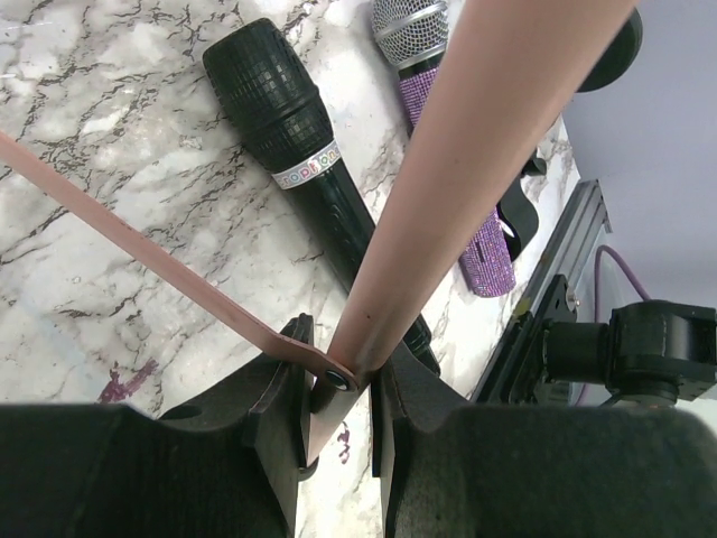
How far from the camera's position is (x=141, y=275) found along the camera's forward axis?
0.186 m

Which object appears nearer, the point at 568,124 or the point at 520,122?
the point at 520,122

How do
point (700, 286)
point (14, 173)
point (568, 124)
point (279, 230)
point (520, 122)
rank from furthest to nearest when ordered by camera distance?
point (700, 286), point (568, 124), point (279, 230), point (14, 173), point (520, 122)

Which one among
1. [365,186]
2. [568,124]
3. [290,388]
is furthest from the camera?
[568,124]

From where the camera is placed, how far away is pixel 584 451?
31 millimetres

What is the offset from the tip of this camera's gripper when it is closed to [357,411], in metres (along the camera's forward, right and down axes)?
(0.125, 0.004, 0.067)

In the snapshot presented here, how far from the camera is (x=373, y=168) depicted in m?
0.298

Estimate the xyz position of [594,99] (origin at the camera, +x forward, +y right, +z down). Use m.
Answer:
(0.570, 0.304, -0.230)

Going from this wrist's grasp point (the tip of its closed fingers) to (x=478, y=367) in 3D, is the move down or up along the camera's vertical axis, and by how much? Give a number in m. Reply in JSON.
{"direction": "down", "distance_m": 0.062}

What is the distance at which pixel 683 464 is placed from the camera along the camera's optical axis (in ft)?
0.101

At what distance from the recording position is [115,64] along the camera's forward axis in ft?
0.600

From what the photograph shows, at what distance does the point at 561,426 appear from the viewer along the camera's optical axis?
3.3 centimetres

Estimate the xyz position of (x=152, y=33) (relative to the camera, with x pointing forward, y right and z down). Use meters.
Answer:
(0.195, -0.094, -0.108)

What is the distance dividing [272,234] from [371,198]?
3.35 inches

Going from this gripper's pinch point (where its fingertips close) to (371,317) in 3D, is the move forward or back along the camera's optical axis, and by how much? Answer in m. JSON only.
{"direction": "back", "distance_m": 0.059}

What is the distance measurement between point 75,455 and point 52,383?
161 mm

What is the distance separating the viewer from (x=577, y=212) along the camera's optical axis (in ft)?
1.937

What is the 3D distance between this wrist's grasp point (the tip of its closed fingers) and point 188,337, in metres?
0.088

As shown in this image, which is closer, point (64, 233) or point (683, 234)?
point (64, 233)

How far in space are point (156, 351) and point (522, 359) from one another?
34.3 cm

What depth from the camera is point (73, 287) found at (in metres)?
0.167

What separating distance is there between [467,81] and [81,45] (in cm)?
19.1

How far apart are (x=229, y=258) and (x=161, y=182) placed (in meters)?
0.046

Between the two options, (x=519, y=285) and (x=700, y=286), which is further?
(x=700, y=286)

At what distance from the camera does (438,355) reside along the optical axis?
341mm

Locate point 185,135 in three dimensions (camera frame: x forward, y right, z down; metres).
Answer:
(0.203, -0.082, -0.065)

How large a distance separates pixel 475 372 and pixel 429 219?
1.115ft
